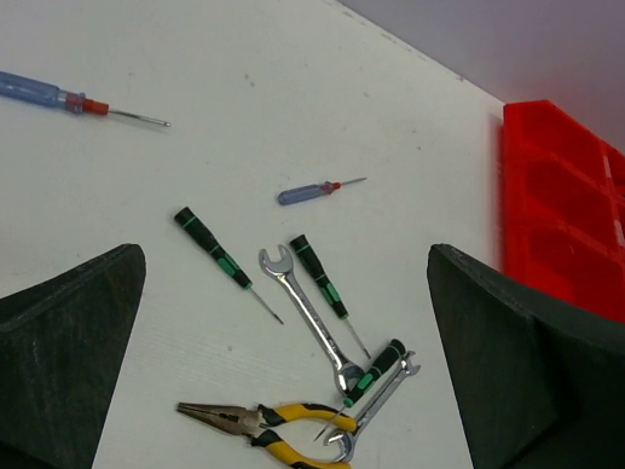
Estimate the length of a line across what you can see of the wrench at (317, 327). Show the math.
Physical size: about 14.3 cm
Edges: (276, 262), (354, 384)
Apparent size = sqrt((354 - 276)^2 + (384 - 262)^2) = 145 px
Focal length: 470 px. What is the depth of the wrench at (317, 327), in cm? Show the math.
Distance from the camera = focal length * physical size / apparent size = 470 * 14.3 / 145 = 46.4 cm
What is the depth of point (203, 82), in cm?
53.4
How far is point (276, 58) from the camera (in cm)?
60.7
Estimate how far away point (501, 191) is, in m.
0.729
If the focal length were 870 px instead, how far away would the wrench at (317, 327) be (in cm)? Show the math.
Distance from the camera = focal length * physical size / apparent size = 870 * 14.3 / 145 = 85.8 cm
